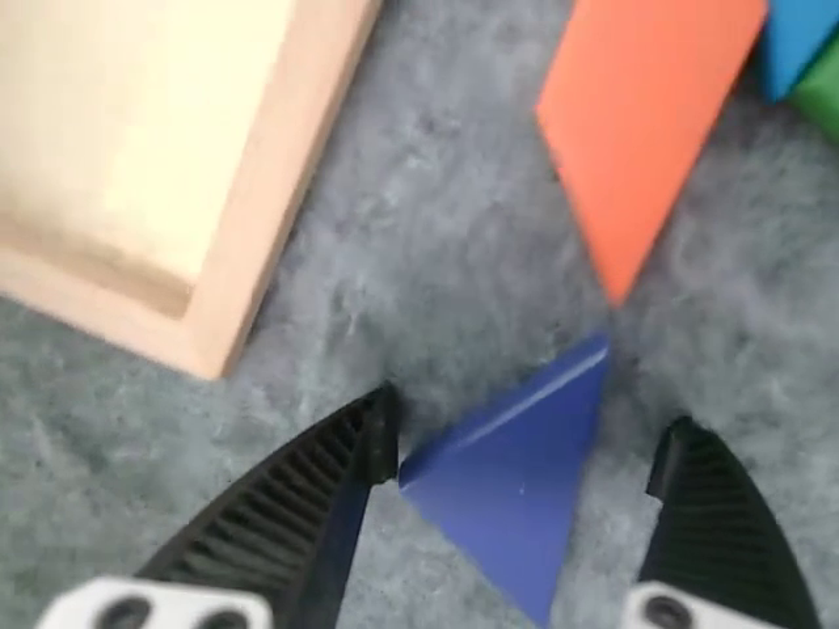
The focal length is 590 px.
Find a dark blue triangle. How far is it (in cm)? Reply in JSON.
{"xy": [496, 481], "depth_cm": 11.1}
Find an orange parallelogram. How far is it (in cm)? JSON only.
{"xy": [643, 75], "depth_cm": 8.6}
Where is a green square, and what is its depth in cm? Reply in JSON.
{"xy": [817, 92], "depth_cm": 8.4}
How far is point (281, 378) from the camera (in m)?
0.12
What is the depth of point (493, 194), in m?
0.10
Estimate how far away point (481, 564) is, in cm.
11.7
